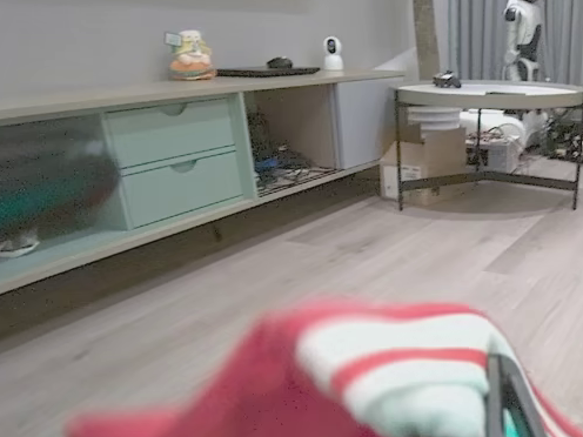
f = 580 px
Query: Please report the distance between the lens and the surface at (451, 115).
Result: About 2.537 meters
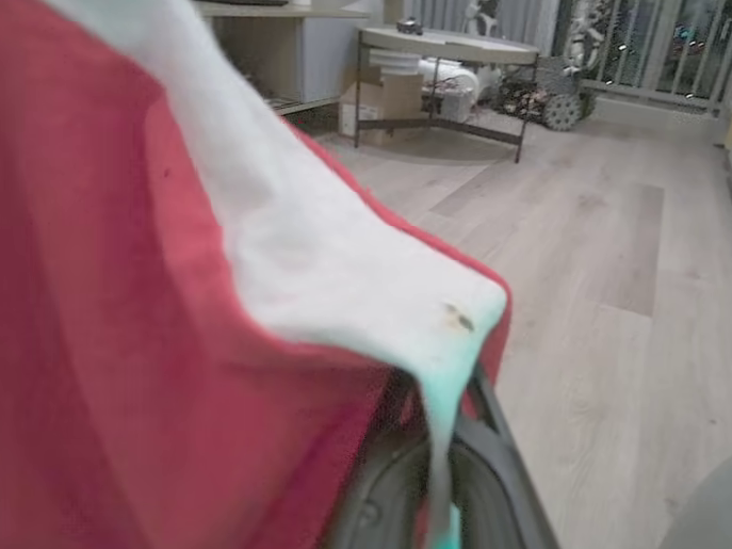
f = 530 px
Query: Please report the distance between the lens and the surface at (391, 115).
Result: About 2.422 meters
